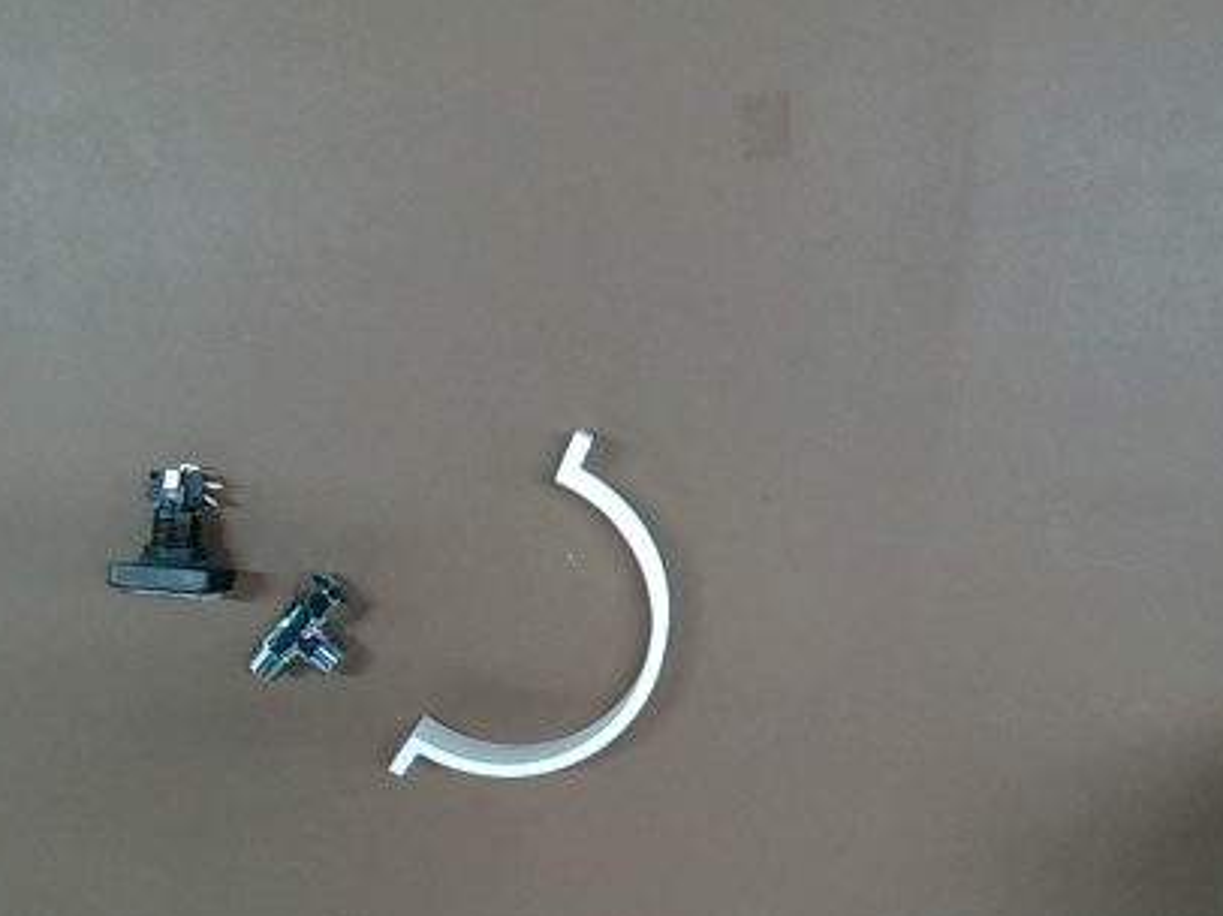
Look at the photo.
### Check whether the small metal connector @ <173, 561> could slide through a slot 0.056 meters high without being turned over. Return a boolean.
true

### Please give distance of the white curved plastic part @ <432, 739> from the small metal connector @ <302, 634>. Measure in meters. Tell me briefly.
Just about 0.083 meters.

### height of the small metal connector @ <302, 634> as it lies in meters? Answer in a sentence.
Its top is 0.015 meters up.

